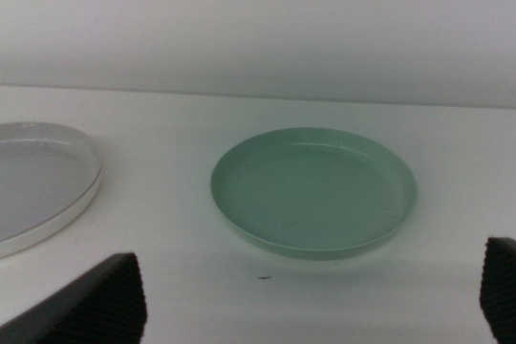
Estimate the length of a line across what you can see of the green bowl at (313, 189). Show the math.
True size ≈ 19.0 cm
Edges: (212, 193), (416, 193)
Apparent size = 416 − 212 = 204 px
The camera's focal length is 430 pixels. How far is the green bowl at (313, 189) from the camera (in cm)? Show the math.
Depth = focal length × true size / apparent size = 430 × 19.0 / 204 = 40.0 cm
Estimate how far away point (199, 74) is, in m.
0.619
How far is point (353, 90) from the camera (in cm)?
62.1
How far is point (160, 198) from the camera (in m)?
0.399
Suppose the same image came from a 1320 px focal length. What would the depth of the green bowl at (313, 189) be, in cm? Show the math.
Depth = focal length × true size / apparent size = 1320 × 19.0 / 204 = 122.9 cm
